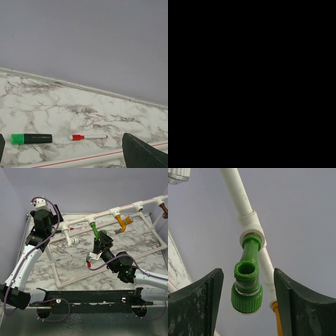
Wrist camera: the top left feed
The green highlighter at pixel (x=31, y=138) lies roughly 376 millimeters from the fingertips.
The gap between the jaw tips and the red-capped pen at pixel (x=88, y=137) is about 415 millimeters.
